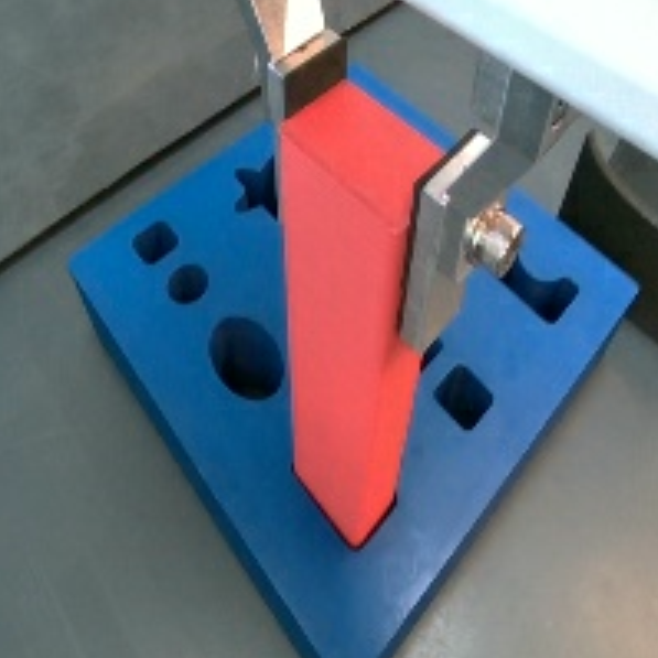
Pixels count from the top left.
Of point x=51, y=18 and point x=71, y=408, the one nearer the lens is point x=71, y=408.
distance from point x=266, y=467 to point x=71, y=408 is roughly 14.3 cm
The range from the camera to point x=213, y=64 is 42.8 cm.
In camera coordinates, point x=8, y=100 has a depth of 35.1 cm.
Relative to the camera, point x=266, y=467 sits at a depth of 23.1 cm.
